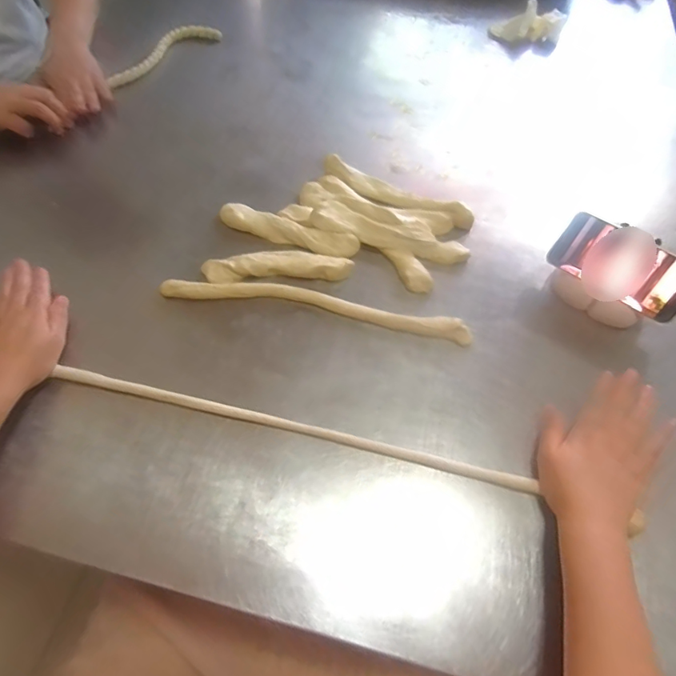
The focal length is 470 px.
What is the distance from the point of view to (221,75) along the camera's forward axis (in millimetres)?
801

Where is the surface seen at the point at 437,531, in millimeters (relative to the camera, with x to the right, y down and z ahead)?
(95, 185, 455)

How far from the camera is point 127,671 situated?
0.532 meters

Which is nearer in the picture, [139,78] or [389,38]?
[139,78]

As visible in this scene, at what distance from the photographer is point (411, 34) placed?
931mm

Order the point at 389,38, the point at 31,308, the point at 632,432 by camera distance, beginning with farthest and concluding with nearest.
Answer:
1. the point at 389,38
2. the point at 31,308
3. the point at 632,432

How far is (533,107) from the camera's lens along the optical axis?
2.721 ft

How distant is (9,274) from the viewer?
54.3 centimetres

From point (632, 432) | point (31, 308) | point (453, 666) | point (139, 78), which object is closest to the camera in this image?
point (453, 666)

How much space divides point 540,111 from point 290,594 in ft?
2.801

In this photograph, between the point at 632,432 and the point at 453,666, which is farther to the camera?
the point at 632,432

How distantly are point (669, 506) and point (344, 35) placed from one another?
95.4 cm

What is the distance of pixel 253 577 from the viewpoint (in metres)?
0.431

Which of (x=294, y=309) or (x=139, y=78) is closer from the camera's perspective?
(x=294, y=309)

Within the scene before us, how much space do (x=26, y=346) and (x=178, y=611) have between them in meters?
0.353

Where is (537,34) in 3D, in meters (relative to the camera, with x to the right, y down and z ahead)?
(0.401, -0.614, 0.921)

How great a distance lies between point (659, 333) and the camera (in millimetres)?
574

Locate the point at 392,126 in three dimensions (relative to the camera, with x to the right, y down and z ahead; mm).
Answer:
(92, -359, 780)

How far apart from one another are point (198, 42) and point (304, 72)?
21.4 cm

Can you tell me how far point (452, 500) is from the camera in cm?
47.0

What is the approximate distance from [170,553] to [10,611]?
38.74 inches

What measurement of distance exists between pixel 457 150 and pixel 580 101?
0.310 metres

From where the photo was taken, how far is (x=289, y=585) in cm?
43.0
